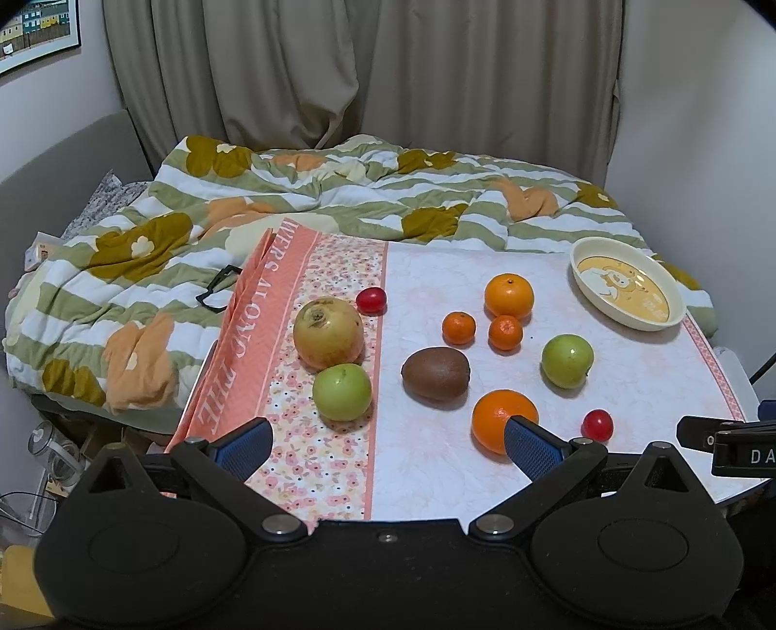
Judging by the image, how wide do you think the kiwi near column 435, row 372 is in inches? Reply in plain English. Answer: The width across the kiwi near column 435, row 372 works out to 2.5 in.
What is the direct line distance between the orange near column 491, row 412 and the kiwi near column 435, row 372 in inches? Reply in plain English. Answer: Measured in 3D, the distance from the orange near column 491, row 412 to the kiwi near column 435, row 372 is 2.5 in.
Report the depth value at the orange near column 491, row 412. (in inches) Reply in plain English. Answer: The distance between the lens and the orange near column 491, row 412 is 11.3 in.
